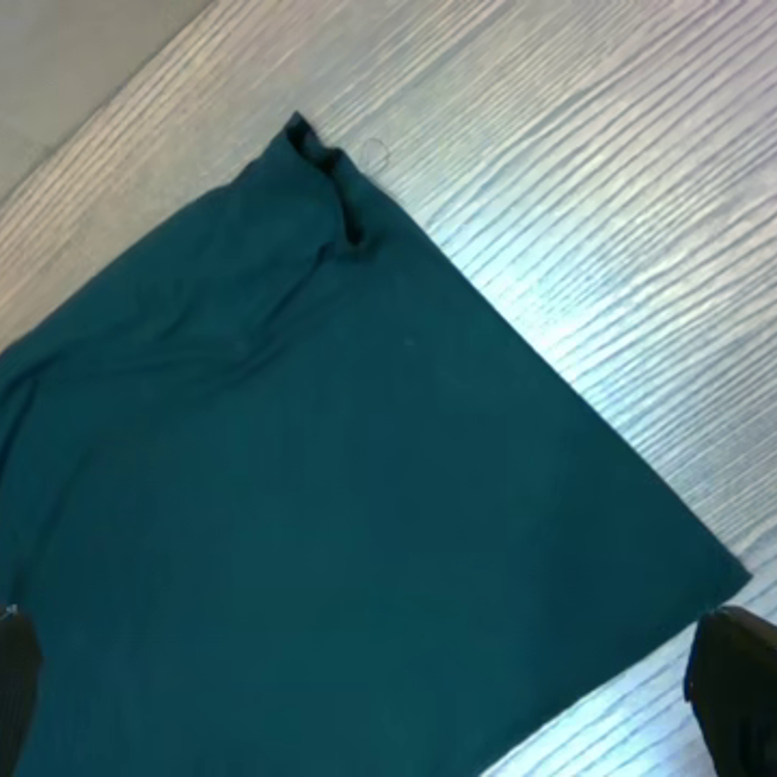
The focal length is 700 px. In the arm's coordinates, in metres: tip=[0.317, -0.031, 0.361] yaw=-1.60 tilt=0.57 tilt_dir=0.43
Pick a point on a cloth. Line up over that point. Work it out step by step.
Cloth: at (333, 540)
Spot straight below the gripper: (520, 483)
Gap right in the picture ≈ -0.127 m
Gap up in the picture ≈ -0.043 m
Picture right, in the arm's axes = (cos(yaw), sin(yaw)) = (cos(-1.60), sin(-1.60)) = (-0.029, -1.000)
Picture up, in the arm's axes = (-sin(yaw), cos(yaw)) = (1.000, -0.029)
Move = gap right × picture right + gap up × picture up = -0.127 × (-0.029, -1.000) + (-0.043) × (1.000, -0.029) = (-0.039, 0.128) m
New position = tip + move = (0.317, -0.031) + (-0.039, 0.128) = (0.278, 0.097) m
Length of the move = √((-0.039)² + 0.128²) = 0.134 m
Lined up before the move (within 0.02 m)? 0.134 ≥ 0.02, so no
